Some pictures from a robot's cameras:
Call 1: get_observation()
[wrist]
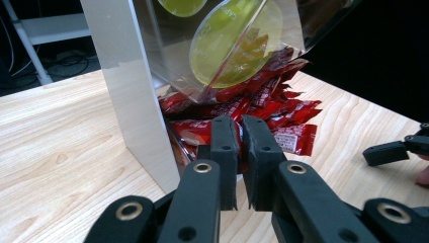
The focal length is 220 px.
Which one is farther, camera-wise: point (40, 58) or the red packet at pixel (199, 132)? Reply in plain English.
As for point (40, 58) and the red packet at pixel (199, 132), the farther away is point (40, 58).
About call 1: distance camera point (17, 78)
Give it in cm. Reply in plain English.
Looking through the camera, point (17, 78) is about 143.4 cm away.
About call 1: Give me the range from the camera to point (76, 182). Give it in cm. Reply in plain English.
Point (76, 182) has a depth from the camera of 22.5 cm.
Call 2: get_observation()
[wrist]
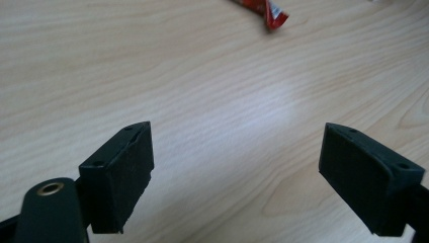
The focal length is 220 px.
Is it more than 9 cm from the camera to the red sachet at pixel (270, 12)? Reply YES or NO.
YES.
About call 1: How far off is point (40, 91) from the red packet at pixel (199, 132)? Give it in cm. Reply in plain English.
Point (40, 91) lies at a distance from the red packet at pixel (199, 132) of about 33.9 cm.
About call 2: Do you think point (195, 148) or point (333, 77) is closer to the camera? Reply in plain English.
Between point (333, 77) and point (195, 148), the nearer to the camera turns out to be point (195, 148).
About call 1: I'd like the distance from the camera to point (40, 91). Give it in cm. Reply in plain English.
Along the camera's viewing axis, point (40, 91) is 33.9 cm out.
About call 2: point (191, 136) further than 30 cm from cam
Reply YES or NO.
NO.
